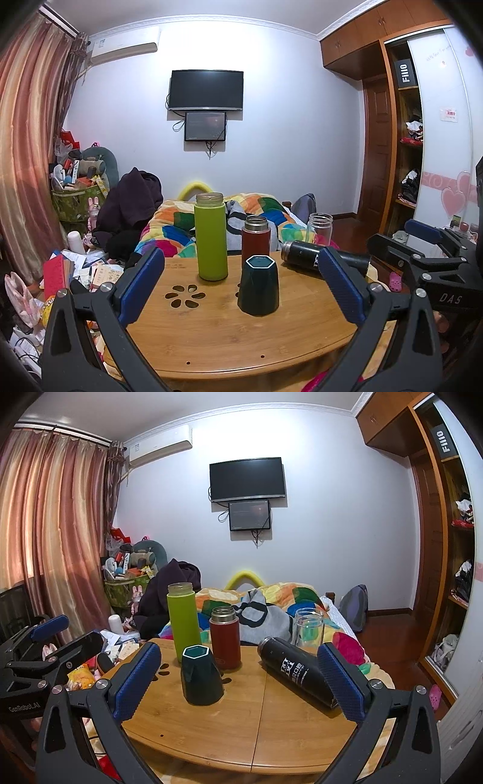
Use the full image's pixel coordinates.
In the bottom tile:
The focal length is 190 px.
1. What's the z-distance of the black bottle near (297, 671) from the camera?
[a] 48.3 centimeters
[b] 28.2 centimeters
b
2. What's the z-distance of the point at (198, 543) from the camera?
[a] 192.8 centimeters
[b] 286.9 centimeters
a
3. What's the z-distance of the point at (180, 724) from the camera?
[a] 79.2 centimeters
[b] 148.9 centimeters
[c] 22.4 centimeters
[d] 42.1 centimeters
c
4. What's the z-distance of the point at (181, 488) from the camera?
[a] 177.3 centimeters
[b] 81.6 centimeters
a
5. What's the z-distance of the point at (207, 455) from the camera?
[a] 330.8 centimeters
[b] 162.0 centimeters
b
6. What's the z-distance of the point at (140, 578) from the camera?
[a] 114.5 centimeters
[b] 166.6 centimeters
b
